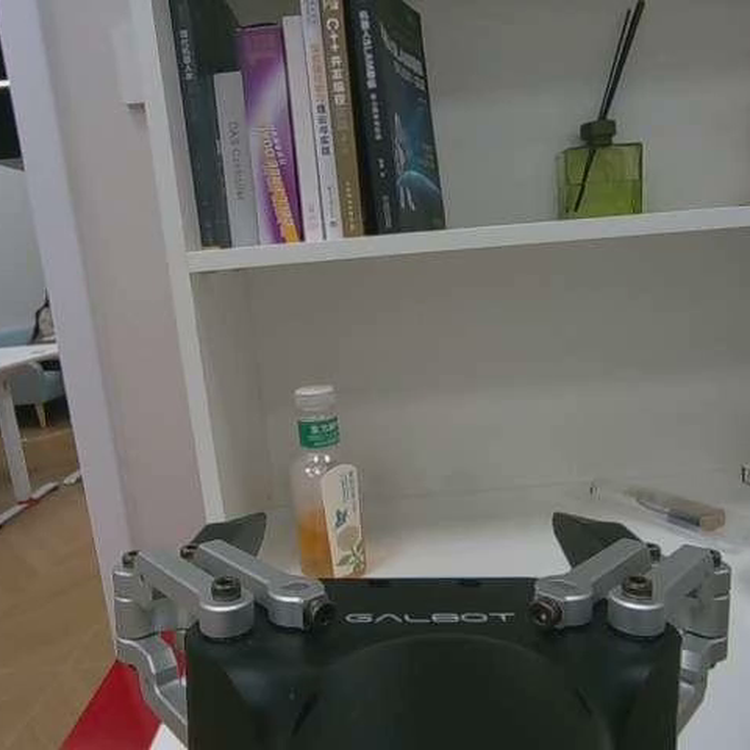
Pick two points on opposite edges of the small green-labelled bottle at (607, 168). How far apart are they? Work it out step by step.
Real size ≈ 9.8 cm
Edges: (558, 168), (642, 168)
Apparent size = 642 - 558 = 84 px
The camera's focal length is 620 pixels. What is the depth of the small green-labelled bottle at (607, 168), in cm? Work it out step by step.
Distance from the camera = focal length · real size / apparent size = 620 · 9.8 / 84 = 72.3 cm
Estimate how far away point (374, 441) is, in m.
0.834
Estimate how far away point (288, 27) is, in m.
0.533
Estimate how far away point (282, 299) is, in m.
0.796
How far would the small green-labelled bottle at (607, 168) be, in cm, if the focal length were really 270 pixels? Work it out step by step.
Distance from the camera = focal length · real size / apparent size = 270 · 9.8 / 84 = 31.5 cm
